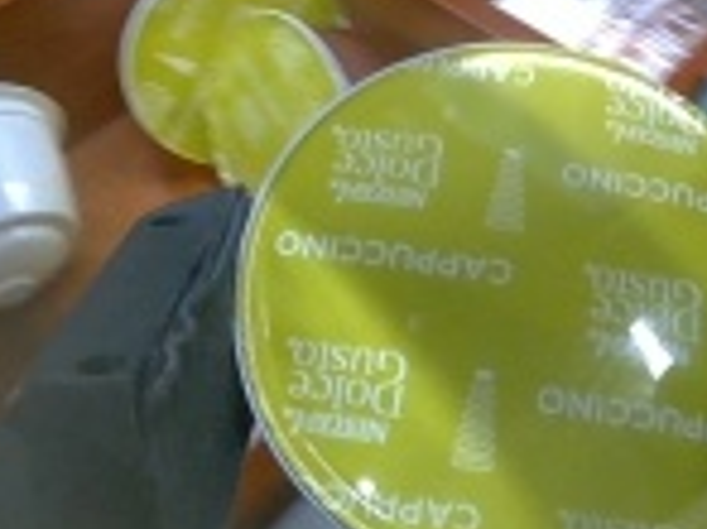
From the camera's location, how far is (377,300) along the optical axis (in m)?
0.09

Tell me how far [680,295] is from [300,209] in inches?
1.28

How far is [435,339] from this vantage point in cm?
8.5

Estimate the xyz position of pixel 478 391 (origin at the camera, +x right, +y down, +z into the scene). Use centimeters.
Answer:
(1.0, 1.0, 8.4)

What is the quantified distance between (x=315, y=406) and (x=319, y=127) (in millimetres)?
24

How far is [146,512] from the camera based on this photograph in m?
0.07

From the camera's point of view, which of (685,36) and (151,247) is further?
(685,36)

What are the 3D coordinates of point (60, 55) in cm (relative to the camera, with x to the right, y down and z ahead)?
(-6.9, -5.0, 25.1)

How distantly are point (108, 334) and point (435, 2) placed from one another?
15.8cm

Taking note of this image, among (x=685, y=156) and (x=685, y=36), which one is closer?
(x=685, y=156)

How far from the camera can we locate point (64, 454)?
71mm

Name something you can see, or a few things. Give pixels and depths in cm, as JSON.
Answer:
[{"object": "round coffee capsule", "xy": [521, 314], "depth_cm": 8.5}]

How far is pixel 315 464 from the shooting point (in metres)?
0.08

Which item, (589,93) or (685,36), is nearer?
(589,93)

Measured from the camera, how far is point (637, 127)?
88 millimetres

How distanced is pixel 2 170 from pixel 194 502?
155 mm

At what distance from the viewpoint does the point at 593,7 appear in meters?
0.23

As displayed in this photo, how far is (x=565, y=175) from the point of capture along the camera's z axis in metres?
0.09
